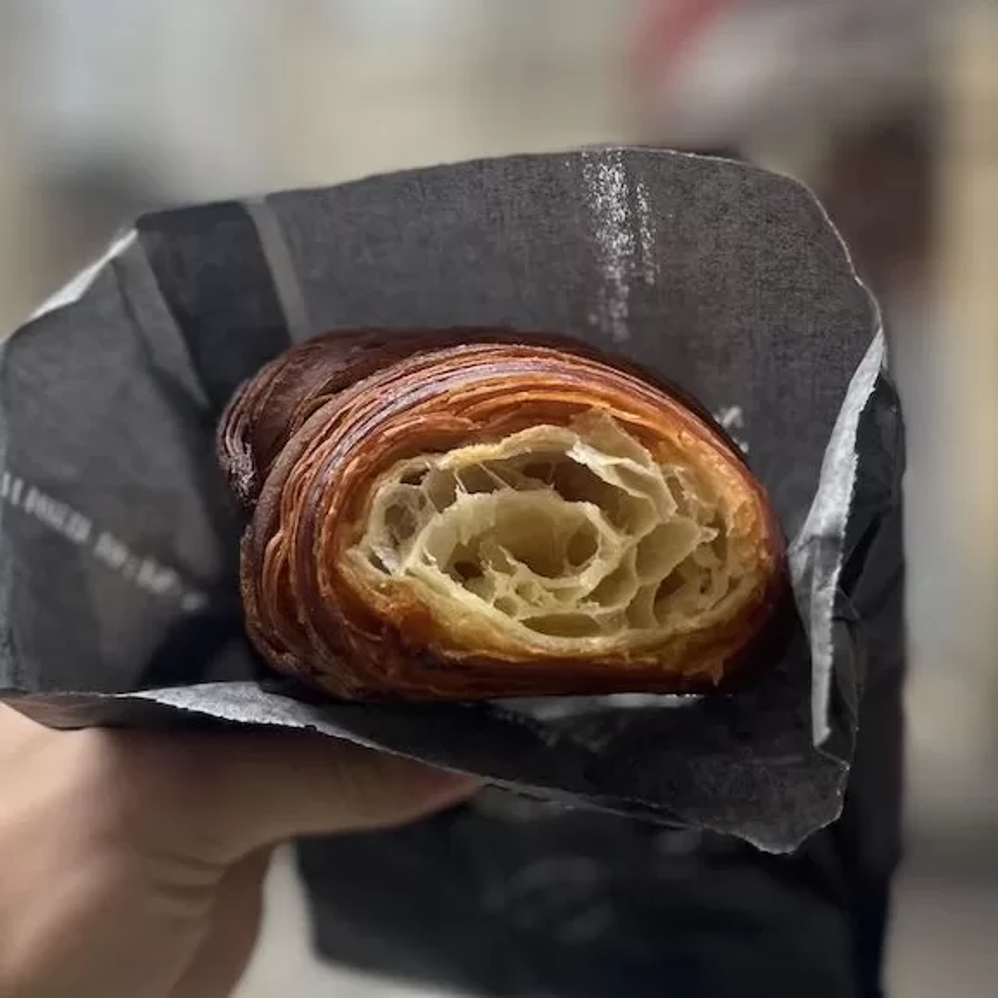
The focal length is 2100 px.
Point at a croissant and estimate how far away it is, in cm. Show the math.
Pixel: (492, 522)
Opposite edges: (228, 480), (783, 568)
Size in pixels = √((783 - 228)² + (568 - 480)²) = 562 px
Physical size ≈ 9.0 cm
Depth = focal length × physical size / size in pixels = 2100 × 9.0 / 562 = 33.6 cm
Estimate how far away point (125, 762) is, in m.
0.40
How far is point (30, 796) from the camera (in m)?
0.43
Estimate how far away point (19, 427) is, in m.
0.41
